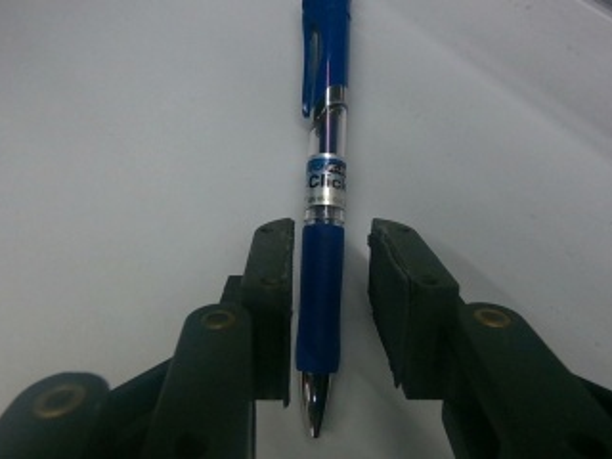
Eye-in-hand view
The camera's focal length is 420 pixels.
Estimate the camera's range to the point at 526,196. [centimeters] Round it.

Approx. 12 centimeters

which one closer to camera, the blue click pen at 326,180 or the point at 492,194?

The blue click pen at 326,180

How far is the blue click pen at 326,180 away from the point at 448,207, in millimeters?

Approx. 45 millimeters

